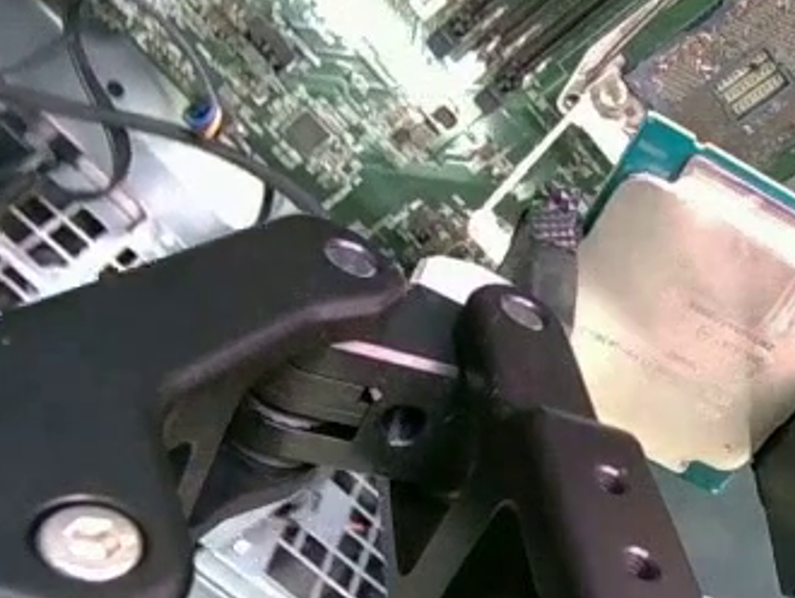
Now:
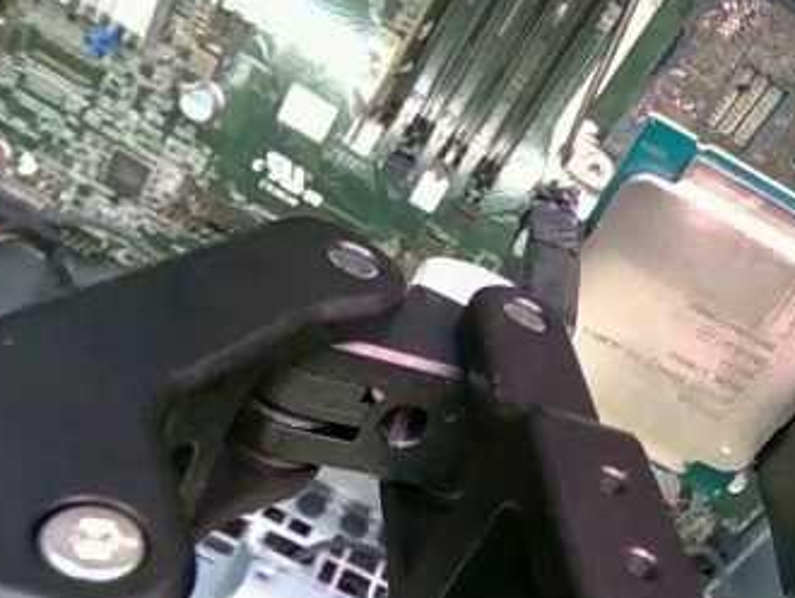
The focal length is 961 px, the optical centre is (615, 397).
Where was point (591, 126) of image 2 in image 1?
[620, 59]
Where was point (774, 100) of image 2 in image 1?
[776, 85]
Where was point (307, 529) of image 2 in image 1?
hidden
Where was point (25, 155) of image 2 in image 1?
out of view
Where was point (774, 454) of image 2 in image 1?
on the gripper
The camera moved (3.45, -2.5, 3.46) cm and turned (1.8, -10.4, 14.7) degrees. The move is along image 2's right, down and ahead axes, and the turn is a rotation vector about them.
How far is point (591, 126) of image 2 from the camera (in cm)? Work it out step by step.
Match in image 1: (620, 59)
Lens distortion: small
Corrected for the turn = (620, 59) rotated by (-1.8, 10.4, -14.7) degrees = (711, 77)
Parallax in x = 711 - 591 = 120 px
Pixels from centre = 711 - 615 = 96 px
Depth = (focal length * move right - pixels from centre * move ahead) / parallax = (961 * 3.45 - 96 * 3.46) / 120 = (3315.45 - 332.16) / 120 = 2983.29 / 120 = 24.9 cm
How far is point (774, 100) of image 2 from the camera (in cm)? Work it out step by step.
Match in image 1: (776, 85)
Lens distortion: small
Corrected for the turn = (776, 85) rotated by (-1.8, 10.4, -14.7) degrees = (873, 52)
Parallax in x = 873 - 774 = 99 px
Pixels from centre = 873 - 615 = 258 px
Depth = (focal length * move right - pixels from centre * move ahead) / parallax = (961 * 3.45 - 258 * 3.46) / 99 = (3315.45 - 892.68) / 99 = 2422.77 / 99 = 24.5 cm
